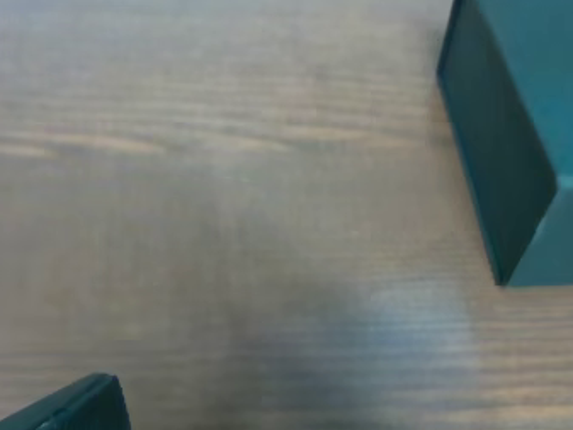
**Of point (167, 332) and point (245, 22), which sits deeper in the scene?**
Point (245, 22).

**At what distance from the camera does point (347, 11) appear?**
43.7 centimetres.

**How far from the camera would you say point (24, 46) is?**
40.2 centimetres.

